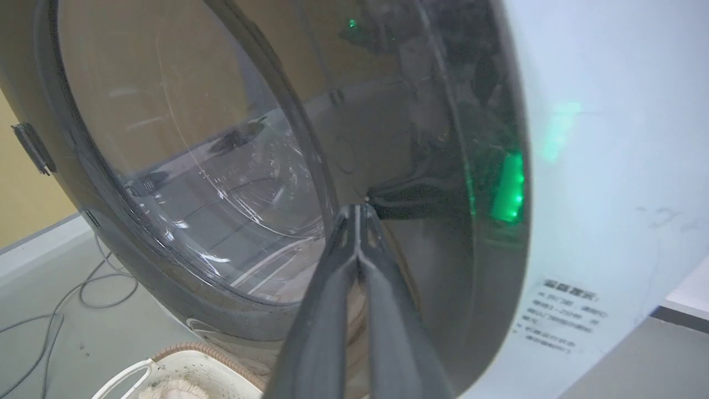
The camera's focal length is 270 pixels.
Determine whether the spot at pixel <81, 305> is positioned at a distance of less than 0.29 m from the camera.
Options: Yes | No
No
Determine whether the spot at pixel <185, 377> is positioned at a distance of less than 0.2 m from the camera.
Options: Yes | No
No
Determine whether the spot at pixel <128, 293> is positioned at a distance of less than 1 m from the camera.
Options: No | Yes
Yes
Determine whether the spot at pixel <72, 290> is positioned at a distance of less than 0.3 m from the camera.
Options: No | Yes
No
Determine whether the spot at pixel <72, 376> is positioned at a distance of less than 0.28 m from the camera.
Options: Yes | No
No
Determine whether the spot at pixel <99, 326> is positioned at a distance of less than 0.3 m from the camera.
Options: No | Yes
No
